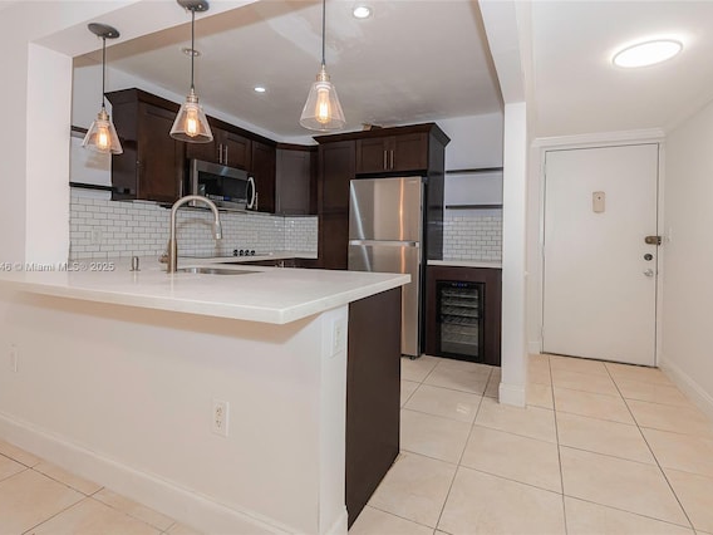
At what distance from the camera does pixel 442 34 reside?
260 cm

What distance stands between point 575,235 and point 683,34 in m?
2.12

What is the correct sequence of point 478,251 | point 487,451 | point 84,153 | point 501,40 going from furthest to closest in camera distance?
point 478,251
point 84,153
point 487,451
point 501,40

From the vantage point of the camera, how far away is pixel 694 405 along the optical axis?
2.83m

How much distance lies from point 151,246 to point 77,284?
7.38 feet

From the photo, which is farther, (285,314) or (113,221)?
(113,221)

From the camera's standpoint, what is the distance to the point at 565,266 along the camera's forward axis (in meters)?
3.97

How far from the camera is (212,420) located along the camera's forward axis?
4.97 ft

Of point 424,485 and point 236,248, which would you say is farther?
point 236,248

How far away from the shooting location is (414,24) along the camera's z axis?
8.11 ft

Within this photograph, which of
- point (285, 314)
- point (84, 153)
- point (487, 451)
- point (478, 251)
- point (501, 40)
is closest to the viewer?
point (285, 314)

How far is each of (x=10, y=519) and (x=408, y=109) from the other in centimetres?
394

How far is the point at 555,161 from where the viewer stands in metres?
3.98

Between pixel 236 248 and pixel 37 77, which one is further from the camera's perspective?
pixel 236 248

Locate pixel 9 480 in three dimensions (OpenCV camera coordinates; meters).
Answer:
(-1.55, 0.95, 1.82)

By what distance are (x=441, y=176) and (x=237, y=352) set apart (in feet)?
10.9

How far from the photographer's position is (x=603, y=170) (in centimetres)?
379

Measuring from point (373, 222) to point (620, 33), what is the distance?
2.39 metres

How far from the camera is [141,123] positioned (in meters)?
3.19

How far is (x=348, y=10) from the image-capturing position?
2.32 metres

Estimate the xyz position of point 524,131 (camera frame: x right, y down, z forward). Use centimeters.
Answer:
(109, -89, 267)

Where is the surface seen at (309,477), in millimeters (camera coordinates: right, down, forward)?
(-156, 696, 1352)

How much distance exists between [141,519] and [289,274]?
1151 mm
